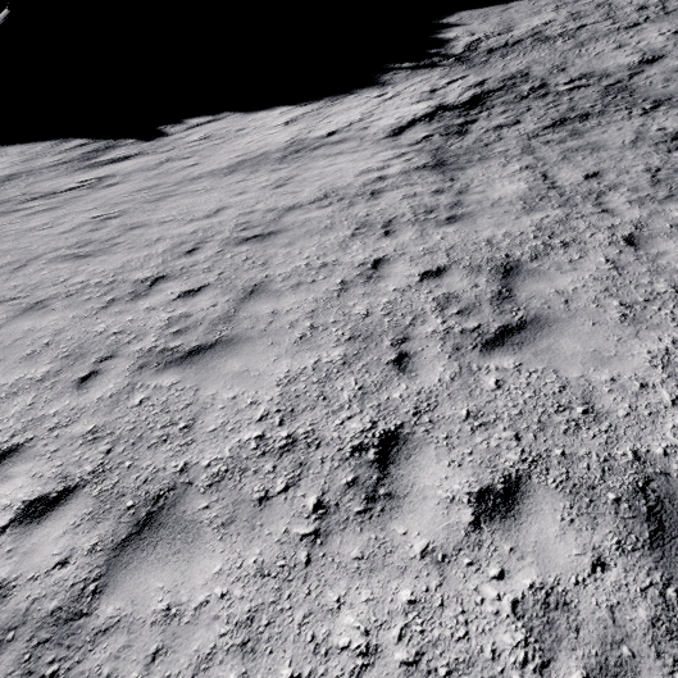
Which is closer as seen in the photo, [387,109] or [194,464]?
[194,464]

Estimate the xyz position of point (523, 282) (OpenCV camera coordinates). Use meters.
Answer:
(2.75, -0.83, 6.20)

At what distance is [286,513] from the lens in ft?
11.3

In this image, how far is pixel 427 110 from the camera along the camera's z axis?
56.5 ft

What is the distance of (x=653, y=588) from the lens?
2714mm

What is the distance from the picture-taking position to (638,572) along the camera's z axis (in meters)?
2.81

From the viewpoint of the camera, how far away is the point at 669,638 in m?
2.47

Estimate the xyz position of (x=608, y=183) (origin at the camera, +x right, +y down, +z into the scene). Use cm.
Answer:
(583, -335, 913)

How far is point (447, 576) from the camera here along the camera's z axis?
2895 mm

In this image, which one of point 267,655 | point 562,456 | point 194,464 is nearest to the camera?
point 267,655

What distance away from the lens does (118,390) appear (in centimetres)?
510

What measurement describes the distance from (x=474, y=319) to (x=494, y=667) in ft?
12.9

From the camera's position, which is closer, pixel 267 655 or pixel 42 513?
pixel 267 655

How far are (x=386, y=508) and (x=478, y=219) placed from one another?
22.1ft

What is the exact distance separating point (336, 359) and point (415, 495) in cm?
212

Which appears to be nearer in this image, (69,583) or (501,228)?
(69,583)

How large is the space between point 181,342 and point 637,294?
20.8 ft

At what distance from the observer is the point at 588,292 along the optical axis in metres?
5.78

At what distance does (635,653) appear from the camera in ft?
7.97

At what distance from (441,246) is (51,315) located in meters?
6.94

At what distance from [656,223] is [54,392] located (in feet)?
32.0

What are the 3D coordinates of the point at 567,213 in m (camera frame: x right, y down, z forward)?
(4.42, -2.42, 8.13)

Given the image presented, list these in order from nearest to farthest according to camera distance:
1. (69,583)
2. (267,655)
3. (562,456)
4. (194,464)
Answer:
(267,655)
(69,583)
(562,456)
(194,464)
